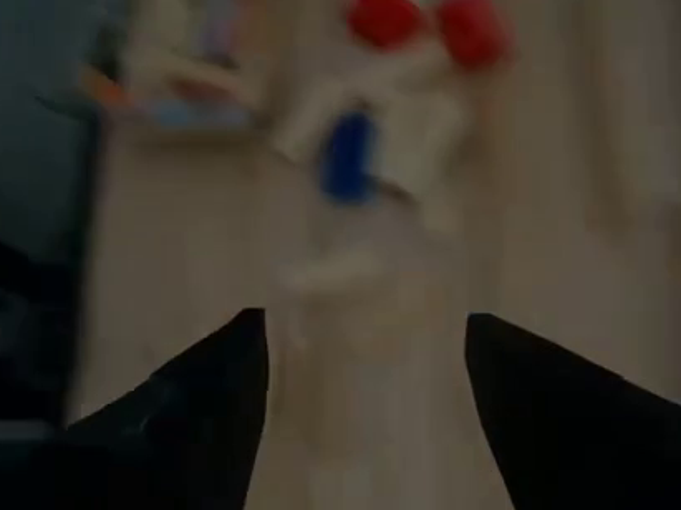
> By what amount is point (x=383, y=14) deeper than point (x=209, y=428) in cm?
35.7 centimetres.
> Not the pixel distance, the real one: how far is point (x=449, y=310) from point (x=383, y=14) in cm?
23.8 centimetres.
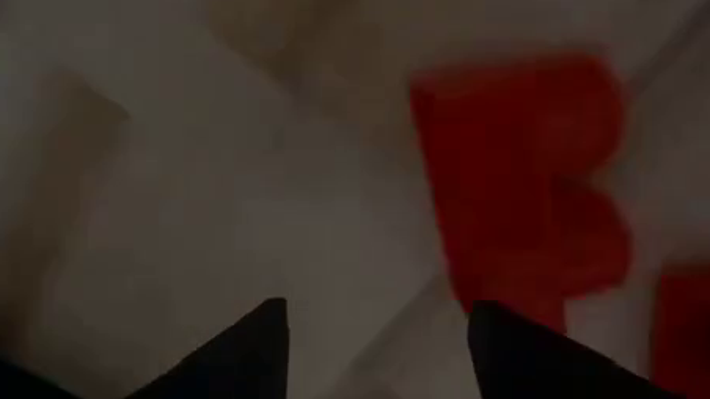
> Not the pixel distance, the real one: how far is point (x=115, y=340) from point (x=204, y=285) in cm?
4.2 centimetres.
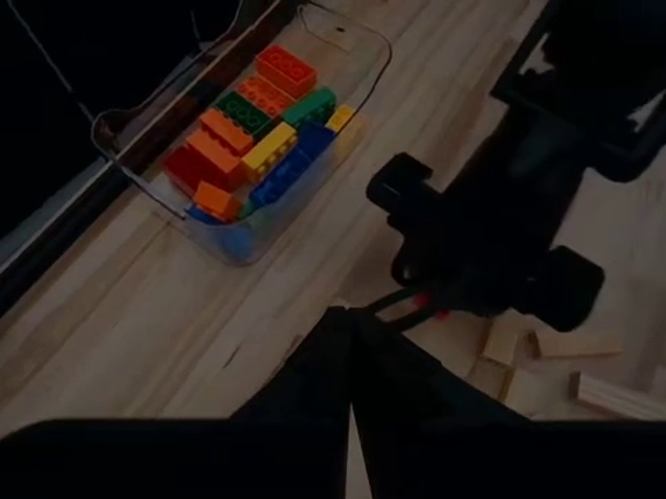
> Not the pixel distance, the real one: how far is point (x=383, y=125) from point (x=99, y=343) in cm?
39.0 centimetres.
